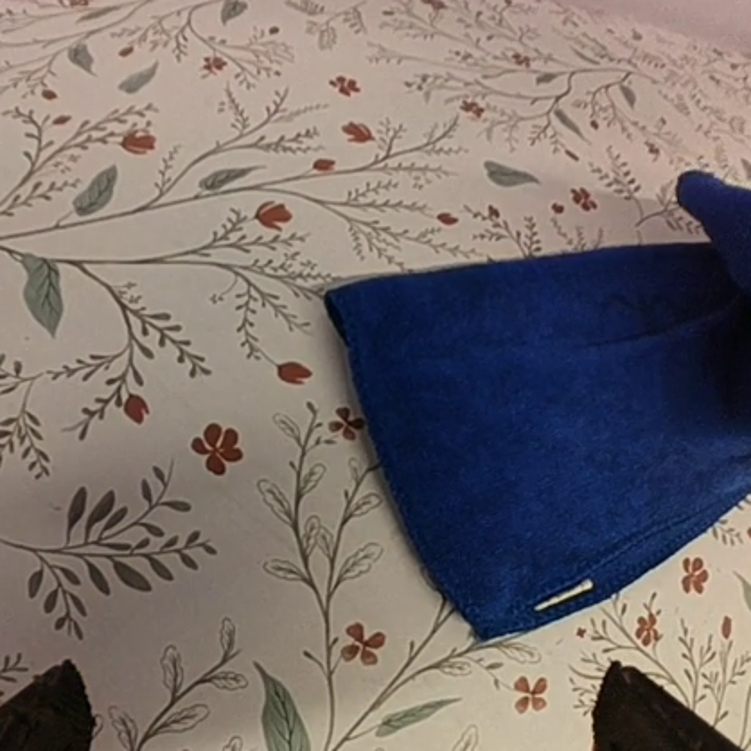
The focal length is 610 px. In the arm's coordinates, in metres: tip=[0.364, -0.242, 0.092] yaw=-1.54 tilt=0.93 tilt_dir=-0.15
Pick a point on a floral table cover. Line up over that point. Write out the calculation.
Floral table cover: at (69, 430)
Going straight down, the gripper lands at: (277, 697)
Error right in the image ≈ -0.074 m
Error up in the image ≈ 0.081 m
Image right, in the arm's axes = (cos(yaw), sin(yaw)) = (cos(-1.54), sin(-1.54)) = (0.031, -1.000)
Image up, in the arm's axes = (-sin(yaw), cos(yaw)) = (1.000, 0.031)
Move = error right × image right + error up × image up = -0.074 × (0.031, -1.000) + 0.081 × (1.000, 0.031) = (0.079, 0.077) m
New position = tip + move = (0.364, -0.242) + (0.079, 0.077) = (0.443, -0.165) m
Length of the move = √(0.079² + 0.077²) = 0.110 m
Lined up to begin with (within 0.02 m)? 0.110 ≥ 0.02, so no
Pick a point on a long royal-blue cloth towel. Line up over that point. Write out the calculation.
Long royal-blue cloth towel: at (572, 412)
Going straight down, the gripper lands at: (277, 697)
Error right in the image ≈ 0.111 m
Error up in the image ≈ 0.104 m
Image right, in the arm's axes = (cos(yaw), sin(yaw)) = (cos(-1.54), sin(-1.54)) = (0.031, -1.000)
Image up, in the arm's axes = (-sin(yaw), cos(yaw)) = (1.000, 0.031)
Move = error right × image right + error up × image up = 0.111 × (0.031, -1.000) + 0.104 × (1.000, 0.031) = (0.107, -0.108) m
New position = tip + move = (0.364, -0.242) + (0.107, -0.108) = (0.471, -0.350) m
Length of the move = √(0.107² + (-0.108)²) = 0.152 m
Lined up to begin with (within 0.02 m)? 0.152 ≥ 0.02, so no
